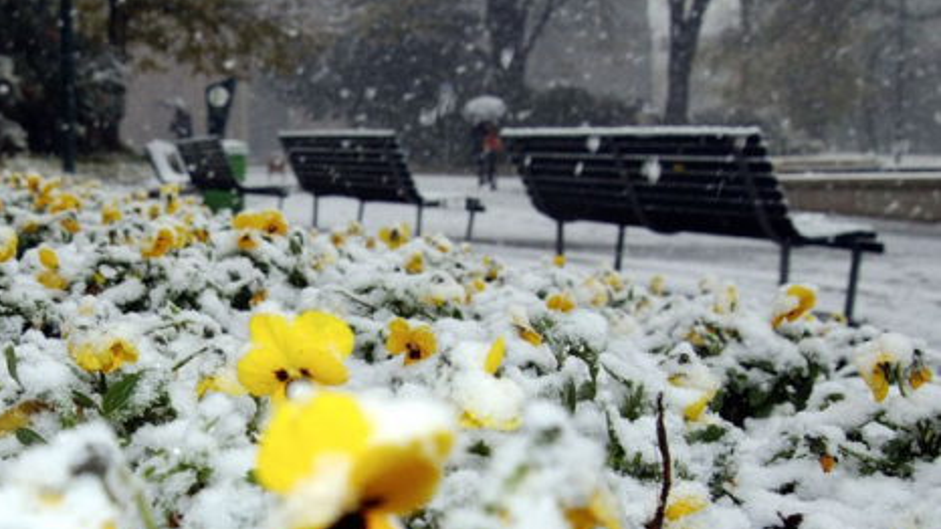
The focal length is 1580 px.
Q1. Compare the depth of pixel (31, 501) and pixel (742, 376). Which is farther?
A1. My answer is pixel (742, 376).

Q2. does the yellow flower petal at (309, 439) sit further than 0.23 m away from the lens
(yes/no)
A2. Yes

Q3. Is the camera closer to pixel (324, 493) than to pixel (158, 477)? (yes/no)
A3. Yes

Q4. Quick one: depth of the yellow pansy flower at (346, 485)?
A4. Approximately 0.421 m.

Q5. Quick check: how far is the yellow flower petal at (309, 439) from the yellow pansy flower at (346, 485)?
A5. About 0.016 m.

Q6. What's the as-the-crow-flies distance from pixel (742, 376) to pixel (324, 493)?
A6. Around 0.348 m.

